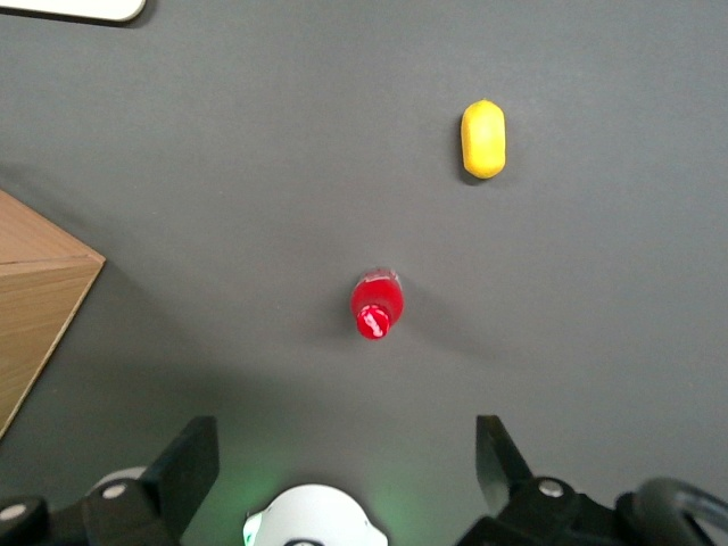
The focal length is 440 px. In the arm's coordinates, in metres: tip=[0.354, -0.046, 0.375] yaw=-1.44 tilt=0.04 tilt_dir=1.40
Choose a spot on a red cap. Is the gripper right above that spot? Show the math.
Red cap: pixel (372, 319)
Where the gripper would land: (367, 310)
Gap right in the image ≈ 0.003 m
Gap up in the image ≈ -0.006 m
Image right, in the arm's axes = (cos(yaw), sin(yaw)) = (cos(-1.44), sin(-1.44)) = (0.130, -0.991)
Image up, in the arm's axes = (-sin(yaw), cos(yaw)) = (0.991, 0.130)
Move = gap right × image right + gap up × image up = 0.003 × (0.130, -0.991) + (-0.006) × (0.991, 0.130) = (-0.006, -0.004) m
Goal = tip + move = (0.354, -0.046) + (-0.006, -0.004) = (0.348, -0.050) m
Length of the move = √((-0.006)² + (-0.004)²) = 0.007 m
Lined up (within 0.02 m)? 0.007 < 0.02, so yes
